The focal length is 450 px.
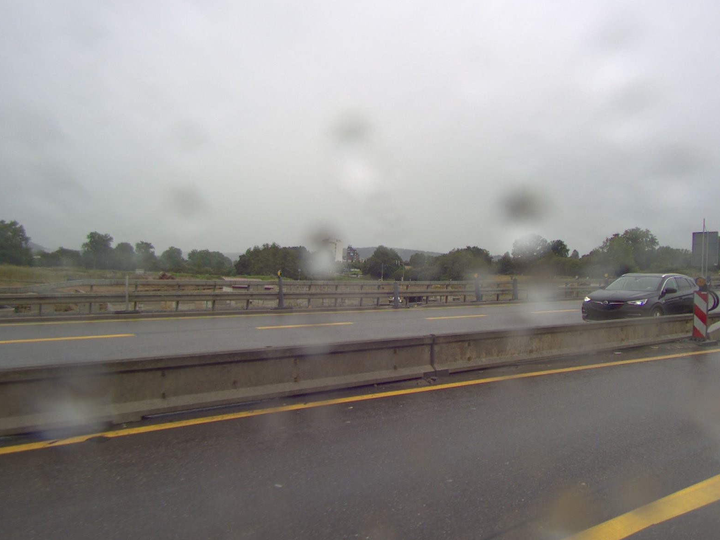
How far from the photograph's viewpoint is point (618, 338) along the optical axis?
31.0 feet

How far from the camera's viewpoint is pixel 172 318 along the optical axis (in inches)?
506

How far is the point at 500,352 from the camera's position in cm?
746

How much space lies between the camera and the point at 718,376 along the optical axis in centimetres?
1014

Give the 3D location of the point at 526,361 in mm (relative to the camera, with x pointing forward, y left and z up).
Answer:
(7691, -2808, -1490)

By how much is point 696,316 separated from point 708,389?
1575 millimetres

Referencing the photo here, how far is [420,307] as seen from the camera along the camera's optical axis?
18230mm

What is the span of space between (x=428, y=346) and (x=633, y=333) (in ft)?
19.1

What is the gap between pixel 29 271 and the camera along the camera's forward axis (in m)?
72.4

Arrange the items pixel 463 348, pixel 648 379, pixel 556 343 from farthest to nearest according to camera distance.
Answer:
pixel 648 379, pixel 556 343, pixel 463 348

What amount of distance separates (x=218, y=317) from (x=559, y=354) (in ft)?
31.5

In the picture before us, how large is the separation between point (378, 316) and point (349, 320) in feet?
4.15

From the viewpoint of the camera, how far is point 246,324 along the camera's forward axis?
1161 centimetres

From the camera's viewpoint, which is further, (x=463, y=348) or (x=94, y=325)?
(x=94, y=325)

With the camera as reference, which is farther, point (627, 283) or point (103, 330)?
point (627, 283)

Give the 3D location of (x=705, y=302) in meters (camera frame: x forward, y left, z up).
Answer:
(10.46, -7.90, -0.71)

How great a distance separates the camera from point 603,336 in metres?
9.23

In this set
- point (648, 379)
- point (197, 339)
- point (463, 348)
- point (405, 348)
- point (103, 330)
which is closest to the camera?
point (405, 348)

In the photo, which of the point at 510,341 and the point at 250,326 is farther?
the point at 250,326

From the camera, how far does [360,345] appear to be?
591cm

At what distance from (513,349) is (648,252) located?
5822 millimetres

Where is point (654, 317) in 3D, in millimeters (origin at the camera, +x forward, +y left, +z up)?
(10837, -6972, -1070)

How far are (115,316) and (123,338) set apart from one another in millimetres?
5119
